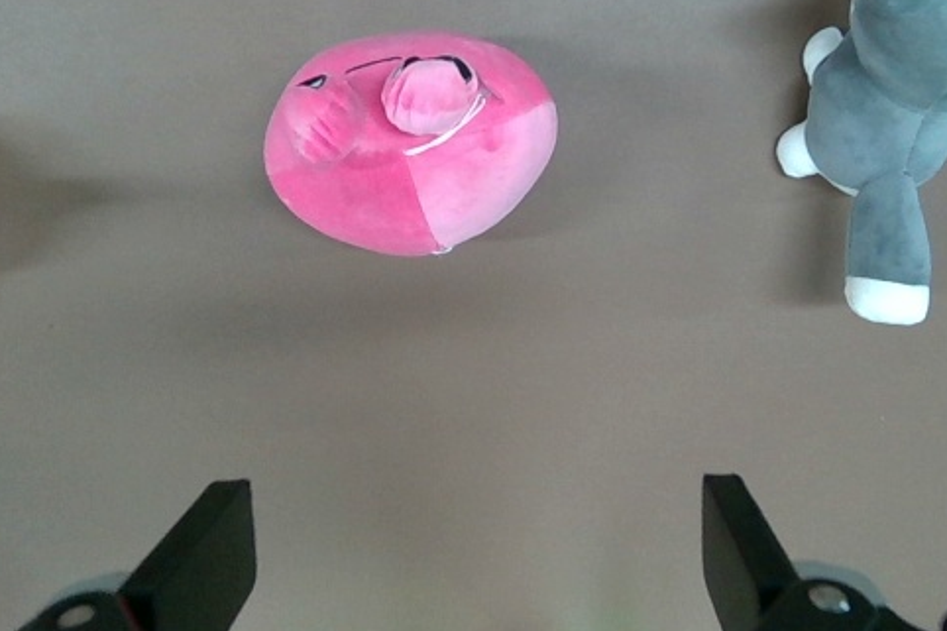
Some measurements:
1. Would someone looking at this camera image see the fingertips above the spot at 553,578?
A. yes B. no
A. yes
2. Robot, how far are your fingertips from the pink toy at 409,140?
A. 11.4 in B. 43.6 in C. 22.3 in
A. 11.4 in
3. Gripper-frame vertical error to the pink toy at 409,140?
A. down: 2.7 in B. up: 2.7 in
B. up: 2.7 in
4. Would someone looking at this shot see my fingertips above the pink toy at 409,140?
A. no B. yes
A. no
